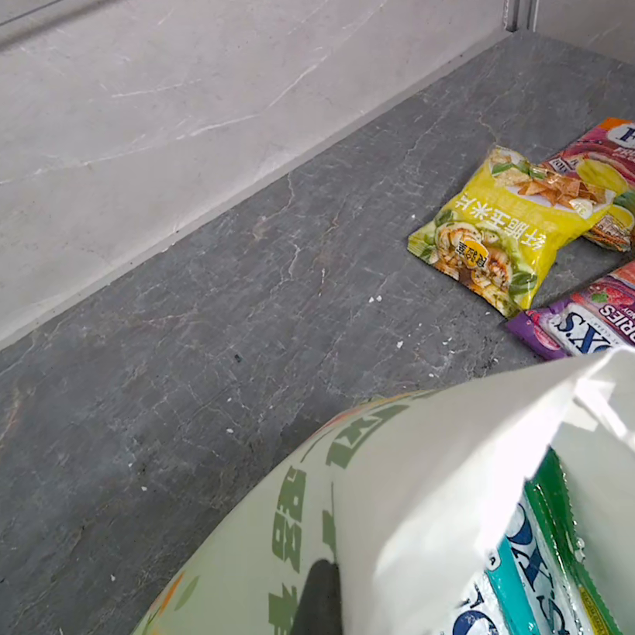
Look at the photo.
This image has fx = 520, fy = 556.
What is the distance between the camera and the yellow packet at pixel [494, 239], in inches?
17.8 in
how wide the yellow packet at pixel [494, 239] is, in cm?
10.2 cm
